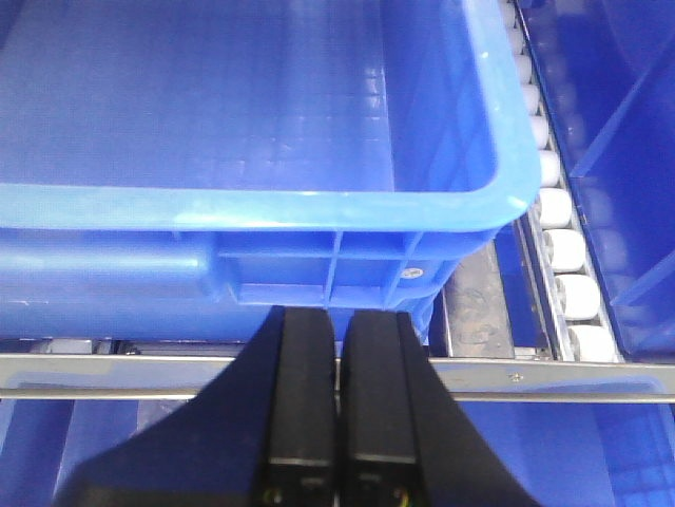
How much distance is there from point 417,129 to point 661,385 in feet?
0.691

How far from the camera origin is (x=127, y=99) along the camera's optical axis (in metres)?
0.400

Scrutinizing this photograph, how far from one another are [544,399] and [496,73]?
0.755ft

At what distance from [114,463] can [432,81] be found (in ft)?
0.808

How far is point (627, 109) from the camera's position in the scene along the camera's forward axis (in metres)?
0.311

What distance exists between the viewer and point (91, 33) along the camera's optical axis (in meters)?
0.440

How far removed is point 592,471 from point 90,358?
68.8 cm

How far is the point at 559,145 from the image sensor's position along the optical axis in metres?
0.407

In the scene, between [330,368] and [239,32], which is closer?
[330,368]

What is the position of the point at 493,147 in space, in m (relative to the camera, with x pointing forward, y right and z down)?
(0.183, 0.059, -0.029)

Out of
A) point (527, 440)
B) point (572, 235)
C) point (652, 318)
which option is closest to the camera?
point (652, 318)

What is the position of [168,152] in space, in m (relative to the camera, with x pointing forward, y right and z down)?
(0.373, -0.112, -0.056)

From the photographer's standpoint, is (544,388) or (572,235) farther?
(572,235)

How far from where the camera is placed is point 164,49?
1.422 ft

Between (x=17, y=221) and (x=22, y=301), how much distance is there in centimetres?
5.6

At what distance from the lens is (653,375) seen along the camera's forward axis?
11.94 inches

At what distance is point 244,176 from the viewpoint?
0.364 meters

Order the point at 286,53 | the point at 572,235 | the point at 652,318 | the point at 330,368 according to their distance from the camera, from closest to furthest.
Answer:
1. the point at 330,368
2. the point at 652,318
3. the point at 572,235
4. the point at 286,53

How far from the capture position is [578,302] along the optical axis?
0.343 metres

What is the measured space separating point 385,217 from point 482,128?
63 mm

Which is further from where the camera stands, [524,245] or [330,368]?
[524,245]

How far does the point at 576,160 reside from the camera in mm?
379

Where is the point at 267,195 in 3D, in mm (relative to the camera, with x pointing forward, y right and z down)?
(161, -18, -11)
